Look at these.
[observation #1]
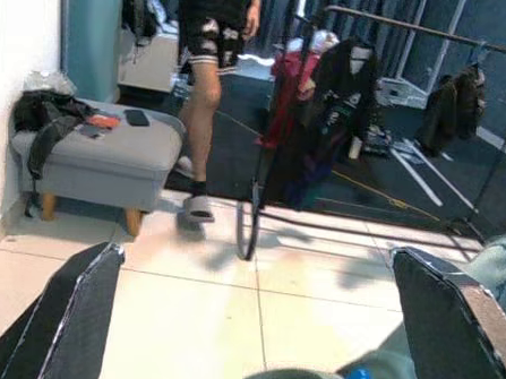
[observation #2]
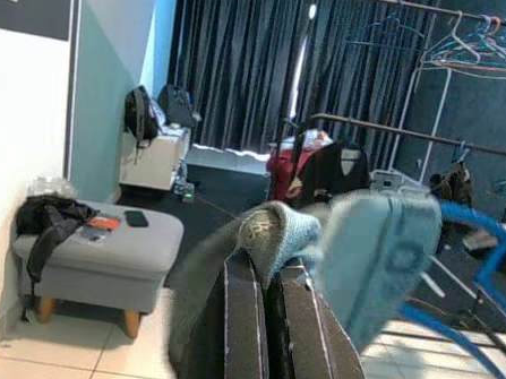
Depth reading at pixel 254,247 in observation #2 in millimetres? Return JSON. {"estimate_mm": 93}
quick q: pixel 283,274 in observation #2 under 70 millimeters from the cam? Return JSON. {"estimate": false}
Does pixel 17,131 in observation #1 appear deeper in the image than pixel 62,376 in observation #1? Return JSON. {"estimate": true}
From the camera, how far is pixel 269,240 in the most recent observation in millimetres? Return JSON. {"estimate_mm": 94}
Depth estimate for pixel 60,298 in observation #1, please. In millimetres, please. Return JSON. {"estimate_mm": 80}
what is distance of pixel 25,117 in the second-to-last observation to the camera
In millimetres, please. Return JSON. {"estimate_mm": 1395}
